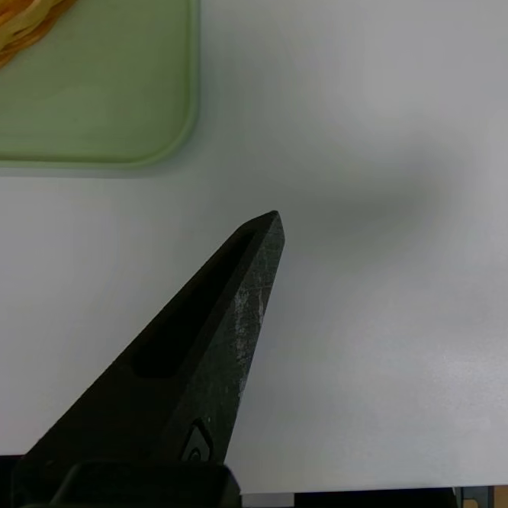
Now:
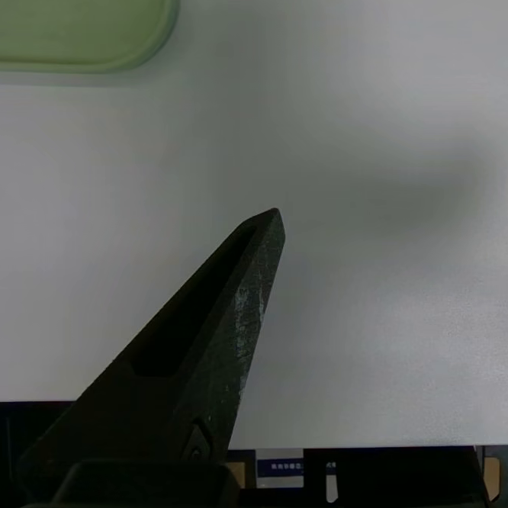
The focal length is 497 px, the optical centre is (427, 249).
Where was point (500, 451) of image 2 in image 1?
[479, 492]
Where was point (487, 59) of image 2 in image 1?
[455, 152]
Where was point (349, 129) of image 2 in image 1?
[340, 210]
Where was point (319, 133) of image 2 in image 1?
[314, 214]
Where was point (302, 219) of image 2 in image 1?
[299, 287]
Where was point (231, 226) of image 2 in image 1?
hidden
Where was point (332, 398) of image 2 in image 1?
[324, 445]
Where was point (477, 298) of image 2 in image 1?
[451, 353]
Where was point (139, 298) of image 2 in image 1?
hidden
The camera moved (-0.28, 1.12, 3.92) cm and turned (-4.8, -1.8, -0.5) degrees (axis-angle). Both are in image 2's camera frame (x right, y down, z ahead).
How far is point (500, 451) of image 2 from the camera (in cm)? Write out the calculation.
Same point in image 1: (479, 492)
Lens distortion: small
Corrected for the turn = (479, 492) rotated by (4.8, 1.8, 0.5) degrees = (491, 444)
Shift in x = 491 − 500 = -9 px, too small to triangulate
Estimated depth ≈ 33.7 cm
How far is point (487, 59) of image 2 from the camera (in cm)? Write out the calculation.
Same point in image 1: (455, 152)
Lens distortion: small
Corrected for the turn = (455, 152) rotated by (4.8, 1.8, 0.5) degrees = (472, 108)
Shift in y = 108 − 59 = 49 px
Pixels from centre = 108 − 249 = -141 px
Depth = (focal length × move down − pixels from centre × move ahead) / shift = (497 × 1.12 − (-141) × 3.92) / 49 = (556.64 − (-552.72)) / 49 = 1109.36 / 49 = 22.6 cm
